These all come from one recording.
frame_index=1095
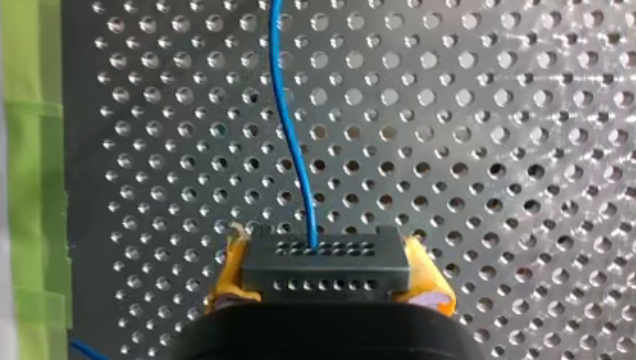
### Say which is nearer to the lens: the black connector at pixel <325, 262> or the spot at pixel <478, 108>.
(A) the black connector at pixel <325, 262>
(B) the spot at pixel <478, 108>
(A) the black connector at pixel <325, 262>

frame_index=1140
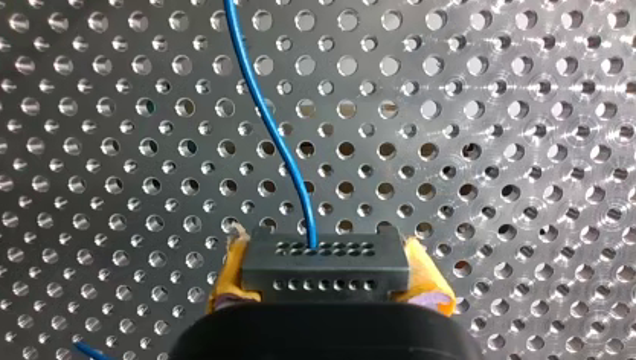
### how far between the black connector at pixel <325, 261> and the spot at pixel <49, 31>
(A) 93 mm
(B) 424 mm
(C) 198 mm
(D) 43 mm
(C) 198 mm

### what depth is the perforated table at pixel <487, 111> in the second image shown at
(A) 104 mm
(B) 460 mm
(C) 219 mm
(C) 219 mm

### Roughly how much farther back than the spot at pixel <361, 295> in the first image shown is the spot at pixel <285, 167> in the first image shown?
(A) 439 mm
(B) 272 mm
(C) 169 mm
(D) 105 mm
(C) 169 mm

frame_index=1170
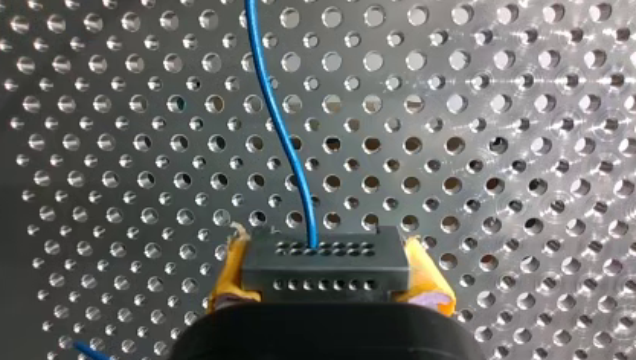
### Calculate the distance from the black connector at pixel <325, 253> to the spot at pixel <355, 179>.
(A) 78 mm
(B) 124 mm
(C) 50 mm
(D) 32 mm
(B) 124 mm

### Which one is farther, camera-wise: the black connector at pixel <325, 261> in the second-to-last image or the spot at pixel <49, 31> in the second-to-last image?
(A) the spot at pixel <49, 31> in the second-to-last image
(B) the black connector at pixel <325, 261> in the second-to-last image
(A) the spot at pixel <49, 31> in the second-to-last image

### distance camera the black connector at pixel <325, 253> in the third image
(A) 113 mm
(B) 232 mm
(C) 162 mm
(A) 113 mm

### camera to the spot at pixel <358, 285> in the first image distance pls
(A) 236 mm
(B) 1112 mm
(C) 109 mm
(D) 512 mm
(C) 109 mm

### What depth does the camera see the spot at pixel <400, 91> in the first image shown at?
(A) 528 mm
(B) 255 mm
(B) 255 mm

